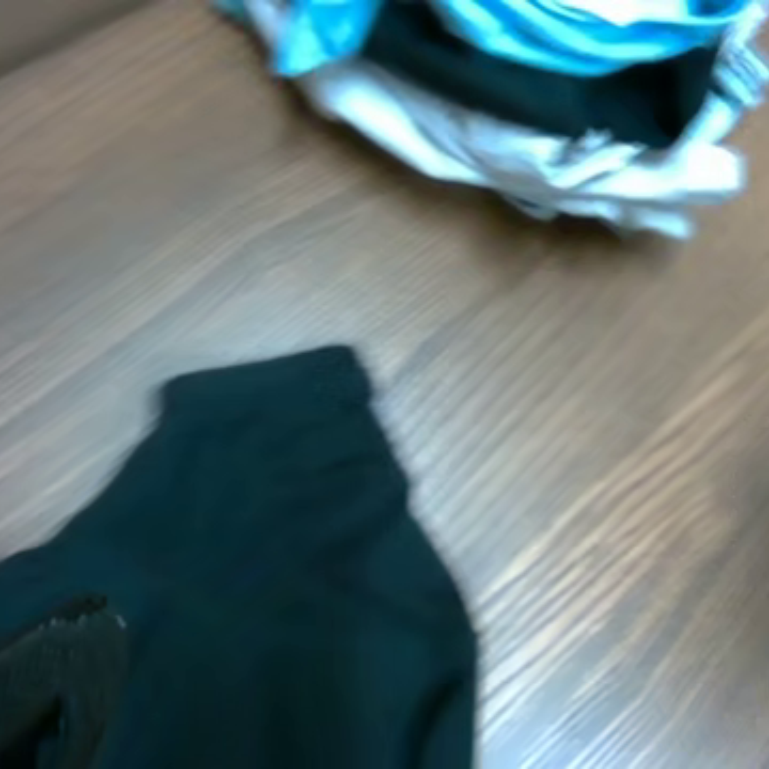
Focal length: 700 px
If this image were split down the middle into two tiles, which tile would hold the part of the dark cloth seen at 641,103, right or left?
right
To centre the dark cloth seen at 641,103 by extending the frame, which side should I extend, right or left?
right
